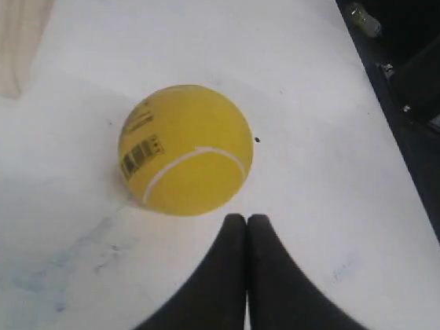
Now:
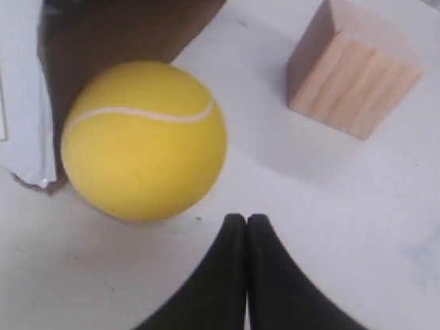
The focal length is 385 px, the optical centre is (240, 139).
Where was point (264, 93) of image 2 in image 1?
out of view
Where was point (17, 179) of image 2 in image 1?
out of view
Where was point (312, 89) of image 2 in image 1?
out of view
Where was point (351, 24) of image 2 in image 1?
out of view
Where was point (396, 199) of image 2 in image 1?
[22, 191]
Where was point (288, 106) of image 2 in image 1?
out of view
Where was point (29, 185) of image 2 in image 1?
out of view
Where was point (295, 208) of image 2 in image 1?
out of view
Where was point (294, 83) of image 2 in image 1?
out of view
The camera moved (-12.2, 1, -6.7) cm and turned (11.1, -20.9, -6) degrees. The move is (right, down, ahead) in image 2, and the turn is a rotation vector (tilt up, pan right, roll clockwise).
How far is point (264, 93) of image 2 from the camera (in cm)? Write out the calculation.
In image 1: out of view, so can't triangulate
Depth by eye ≈ 25.1 cm
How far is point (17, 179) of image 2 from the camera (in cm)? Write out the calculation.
In image 1: out of view, so can't triangulate
Depth by eye ≈ 14.3 cm
